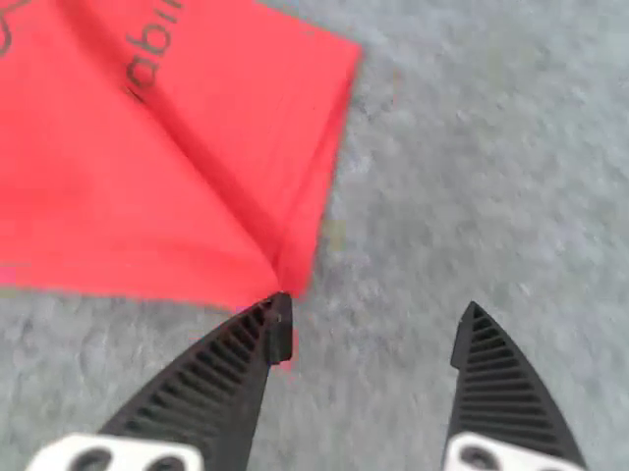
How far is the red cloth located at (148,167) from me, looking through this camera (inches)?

Maybe 7.9 in.

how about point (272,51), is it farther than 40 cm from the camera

Nope.

